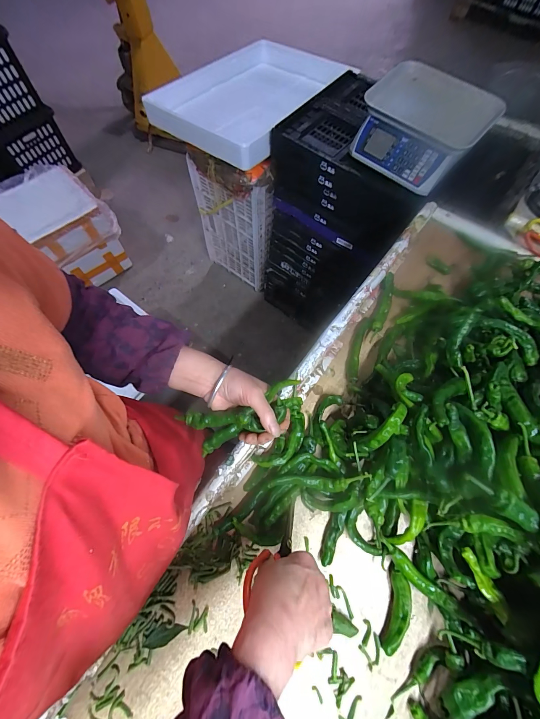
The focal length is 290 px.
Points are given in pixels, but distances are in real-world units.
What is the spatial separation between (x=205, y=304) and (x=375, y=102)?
1.042 metres

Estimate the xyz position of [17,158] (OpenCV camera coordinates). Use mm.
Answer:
(-1238, -985, 1438)

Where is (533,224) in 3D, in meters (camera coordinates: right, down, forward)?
(0.559, -0.287, 0.625)

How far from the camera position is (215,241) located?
1447mm

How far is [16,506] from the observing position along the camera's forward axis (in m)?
0.153

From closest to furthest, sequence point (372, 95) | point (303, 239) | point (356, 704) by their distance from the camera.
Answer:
point (356, 704) → point (372, 95) → point (303, 239)

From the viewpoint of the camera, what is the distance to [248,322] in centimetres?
146.6

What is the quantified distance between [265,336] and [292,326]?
5.46 inches

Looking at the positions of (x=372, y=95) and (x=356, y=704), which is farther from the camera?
(x=372, y=95)

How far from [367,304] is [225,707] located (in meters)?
0.566

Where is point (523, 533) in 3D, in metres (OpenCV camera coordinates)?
(0.281, 0.193, 0.326)

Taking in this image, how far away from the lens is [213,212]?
1.264 m

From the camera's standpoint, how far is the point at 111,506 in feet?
0.742

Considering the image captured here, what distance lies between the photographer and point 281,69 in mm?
1156

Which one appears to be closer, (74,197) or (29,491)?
(29,491)

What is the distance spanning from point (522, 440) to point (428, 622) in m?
0.277

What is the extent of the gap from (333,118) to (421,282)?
603 millimetres

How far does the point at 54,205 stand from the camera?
4.158ft

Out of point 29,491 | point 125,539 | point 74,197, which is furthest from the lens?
point 74,197

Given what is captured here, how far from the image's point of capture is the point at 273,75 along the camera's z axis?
1206mm

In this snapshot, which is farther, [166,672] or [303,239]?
[303,239]

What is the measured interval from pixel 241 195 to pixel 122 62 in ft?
6.319

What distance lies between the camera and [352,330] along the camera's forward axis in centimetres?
56.7
